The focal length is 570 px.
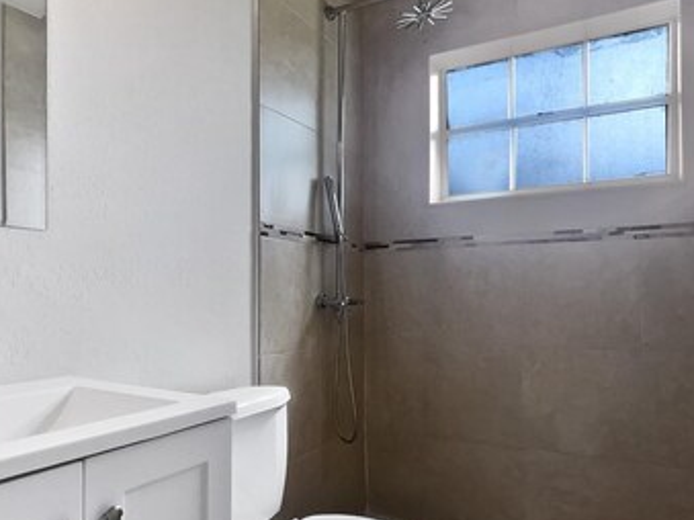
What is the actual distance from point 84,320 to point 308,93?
1305 millimetres

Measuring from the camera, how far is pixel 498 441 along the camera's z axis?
230 centimetres

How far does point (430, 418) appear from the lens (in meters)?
2.41

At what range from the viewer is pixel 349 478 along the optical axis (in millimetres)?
2376

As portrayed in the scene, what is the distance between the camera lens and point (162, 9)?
1571 mm

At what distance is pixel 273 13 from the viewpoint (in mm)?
2039

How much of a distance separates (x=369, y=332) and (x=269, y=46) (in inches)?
49.6

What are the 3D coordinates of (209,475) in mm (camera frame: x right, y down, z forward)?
(-221, 346, 882)

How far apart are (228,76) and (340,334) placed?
3.63 feet

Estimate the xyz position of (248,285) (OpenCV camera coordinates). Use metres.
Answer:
(-0.33, 0.09, 1.86)

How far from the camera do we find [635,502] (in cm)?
209

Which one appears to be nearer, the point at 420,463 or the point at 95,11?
the point at 95,11

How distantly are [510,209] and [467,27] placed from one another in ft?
2.56

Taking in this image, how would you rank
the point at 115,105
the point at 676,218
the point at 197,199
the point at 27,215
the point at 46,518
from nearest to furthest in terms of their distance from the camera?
the point at 46,518, the point at 27,215, the point at 115,105, the point at 197,199, the point at 676,218

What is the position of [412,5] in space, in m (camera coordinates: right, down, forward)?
(0.27, -1.11, 2.59)

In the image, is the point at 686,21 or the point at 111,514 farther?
the point at 686,21

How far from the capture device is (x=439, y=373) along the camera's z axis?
2.41m

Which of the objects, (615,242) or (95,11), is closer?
(95,11)

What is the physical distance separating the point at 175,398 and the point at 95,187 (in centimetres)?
63

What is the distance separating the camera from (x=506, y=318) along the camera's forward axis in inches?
91.1

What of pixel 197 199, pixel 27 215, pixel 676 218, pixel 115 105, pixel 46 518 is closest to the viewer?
pixel 46 518

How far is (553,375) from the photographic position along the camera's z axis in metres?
2.23

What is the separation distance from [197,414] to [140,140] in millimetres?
875
